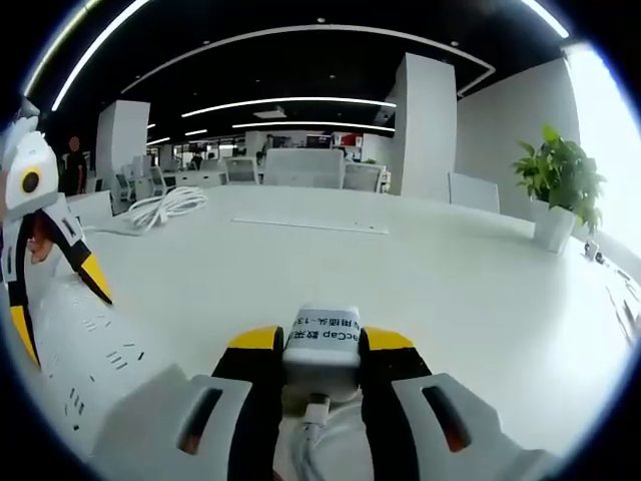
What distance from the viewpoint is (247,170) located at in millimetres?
2328

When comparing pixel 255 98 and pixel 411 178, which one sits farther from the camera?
pixel 255 98

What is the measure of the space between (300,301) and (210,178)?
2.82 meters

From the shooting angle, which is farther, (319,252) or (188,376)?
(319,252)

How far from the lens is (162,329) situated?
0.377ft

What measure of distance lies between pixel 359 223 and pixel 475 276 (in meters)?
0.24

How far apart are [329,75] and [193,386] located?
4337mm

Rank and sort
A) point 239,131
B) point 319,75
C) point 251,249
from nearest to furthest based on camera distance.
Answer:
1. point 251,249
2. point 319,75
3. point 239,131

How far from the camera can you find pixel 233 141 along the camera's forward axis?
458.1 centimetres

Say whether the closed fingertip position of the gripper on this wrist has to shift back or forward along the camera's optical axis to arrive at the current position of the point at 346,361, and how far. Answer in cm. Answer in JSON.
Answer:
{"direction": "back", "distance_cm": 5.1}

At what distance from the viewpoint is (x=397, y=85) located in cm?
239.4

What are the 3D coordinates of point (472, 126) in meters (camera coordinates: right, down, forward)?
(2.356, -1.733, 2.335)

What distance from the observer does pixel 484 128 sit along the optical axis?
6.737 feet

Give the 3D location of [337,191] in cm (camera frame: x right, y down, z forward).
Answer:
(6.3, -18.0, 81.2)

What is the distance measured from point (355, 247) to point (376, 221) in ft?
0.54

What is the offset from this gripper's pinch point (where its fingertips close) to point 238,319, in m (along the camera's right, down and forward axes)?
(-0.073, 0.006, 0.016)

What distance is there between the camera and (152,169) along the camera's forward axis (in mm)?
2521

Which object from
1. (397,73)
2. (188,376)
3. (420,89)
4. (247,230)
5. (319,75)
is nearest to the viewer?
(188,376)

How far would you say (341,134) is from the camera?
186.98 inches

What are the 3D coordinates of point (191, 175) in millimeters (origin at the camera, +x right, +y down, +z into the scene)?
(-1783, -858, 2451)

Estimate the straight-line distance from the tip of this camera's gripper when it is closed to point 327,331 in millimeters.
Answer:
37

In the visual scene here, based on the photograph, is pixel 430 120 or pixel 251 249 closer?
pixel 251 249

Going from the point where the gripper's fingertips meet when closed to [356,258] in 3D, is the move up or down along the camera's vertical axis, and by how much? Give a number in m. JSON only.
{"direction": "up", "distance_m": 0.030}

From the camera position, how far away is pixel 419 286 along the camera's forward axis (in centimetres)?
20.1

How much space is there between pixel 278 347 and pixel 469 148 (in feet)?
12.00

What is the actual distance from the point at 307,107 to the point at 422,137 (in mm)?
3369

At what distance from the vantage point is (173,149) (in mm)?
4303
